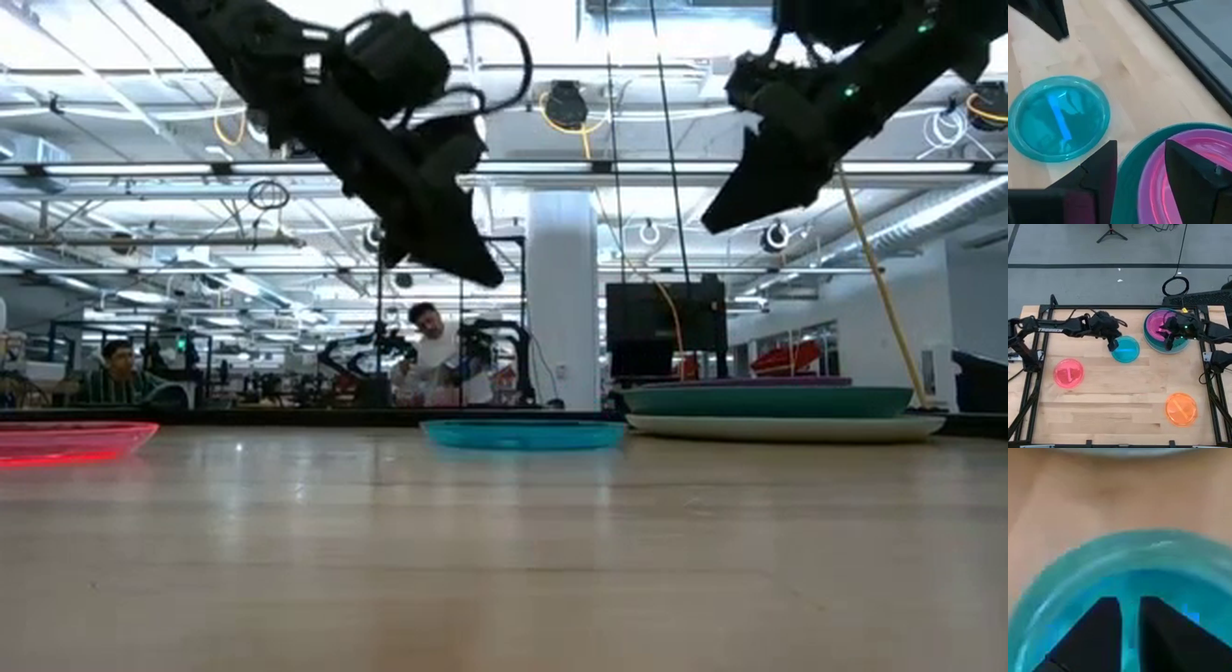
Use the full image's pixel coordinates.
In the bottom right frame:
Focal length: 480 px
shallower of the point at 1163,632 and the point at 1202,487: point at 1163,632
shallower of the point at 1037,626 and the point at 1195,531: point at 1037,626
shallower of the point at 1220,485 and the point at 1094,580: point at 1094,580
